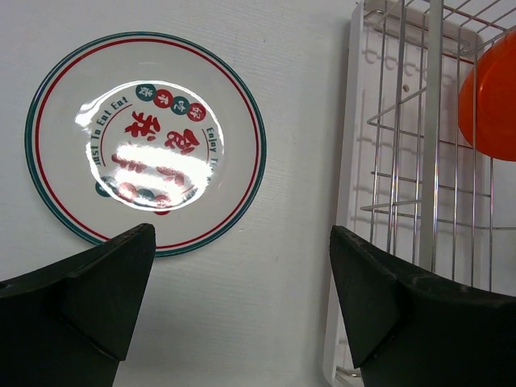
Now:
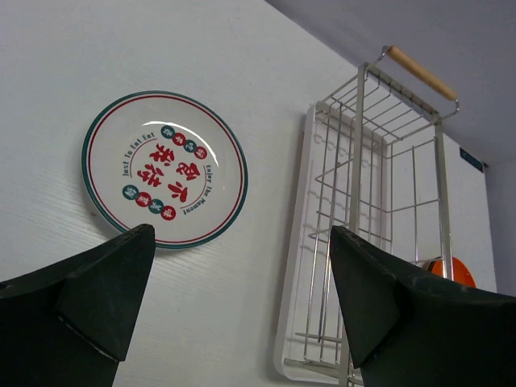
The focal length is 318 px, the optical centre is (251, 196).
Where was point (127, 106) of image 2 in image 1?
[79, 65]
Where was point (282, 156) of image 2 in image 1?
[319, 93]
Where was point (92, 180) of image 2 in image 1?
[46, 182]
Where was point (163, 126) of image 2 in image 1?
[138, 85]
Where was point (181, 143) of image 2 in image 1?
[167, 103]
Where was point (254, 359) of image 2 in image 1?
[299, 367]
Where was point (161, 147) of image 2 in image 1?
[140, 115]
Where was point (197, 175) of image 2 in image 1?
[196, 145]
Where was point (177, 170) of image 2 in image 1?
[167, 143]
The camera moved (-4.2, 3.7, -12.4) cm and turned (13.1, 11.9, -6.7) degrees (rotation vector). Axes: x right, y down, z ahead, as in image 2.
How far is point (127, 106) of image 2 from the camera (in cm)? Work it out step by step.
In image 1: (79, 65)
Lens distortion: small
Without the rotation = (79, 65) rotated by (-13.1, -11.9, 6.7) degrees = (14, 108)
Shift in x = 14 - 127 = -113 px
Pixels from centre = 14 - 251 = -237 px
Depth = (focal length · move right - pixels from centre · move ahead) / shift = (318 · (-4.2) - (-237) · (-12.4)) / (-113) = (-1335.6 - 2938.8) / (-113) = -4274.4 / (-113) = 37.8 cm
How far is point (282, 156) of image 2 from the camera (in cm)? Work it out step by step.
In image 1: (319, 93)
Lens distortion: small
Without the rotation = (319, 93) rotated by (-13.1, -11.9, 6.7) degrees = (257, 175)
Shift in x = 257 - 282 = -25 px
Pixels from centre = 257 - 251 = 6 px
Depth = (focal length · move right - pixels from centre · move ahead) / shift = (318 · (-4.2) - 6 · (-12.4)) / (-25) = (-1335.6 - (-74.4)) / (-25) = -1261.2 / (-25) = 50.4 cm
